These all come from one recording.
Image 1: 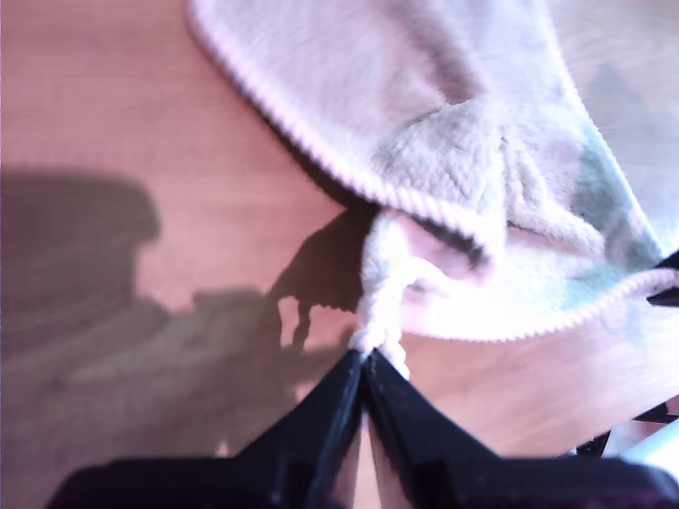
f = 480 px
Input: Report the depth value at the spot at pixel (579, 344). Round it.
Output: 30 cm
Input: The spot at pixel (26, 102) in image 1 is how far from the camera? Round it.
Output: 17 cm
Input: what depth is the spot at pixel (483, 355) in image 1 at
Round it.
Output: 26 cm
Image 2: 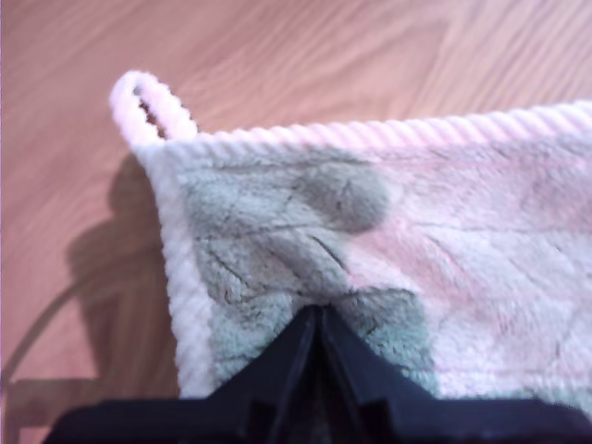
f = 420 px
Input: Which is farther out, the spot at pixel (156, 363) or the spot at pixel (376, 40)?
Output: The spot at pixel (376, 40)
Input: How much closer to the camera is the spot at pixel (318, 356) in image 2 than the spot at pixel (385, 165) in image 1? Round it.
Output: 12 cm
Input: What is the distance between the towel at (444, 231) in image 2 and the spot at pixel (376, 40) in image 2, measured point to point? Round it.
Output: 8 cm
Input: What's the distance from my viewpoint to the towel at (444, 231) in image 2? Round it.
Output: 13 cm
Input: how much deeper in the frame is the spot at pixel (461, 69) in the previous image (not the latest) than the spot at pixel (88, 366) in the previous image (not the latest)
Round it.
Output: 11 cm
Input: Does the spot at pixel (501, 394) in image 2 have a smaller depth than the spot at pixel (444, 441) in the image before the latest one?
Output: No
